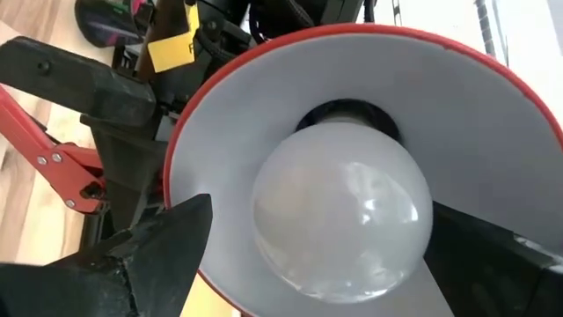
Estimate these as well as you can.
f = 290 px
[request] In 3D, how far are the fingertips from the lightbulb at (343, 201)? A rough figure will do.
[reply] About 3 cm.
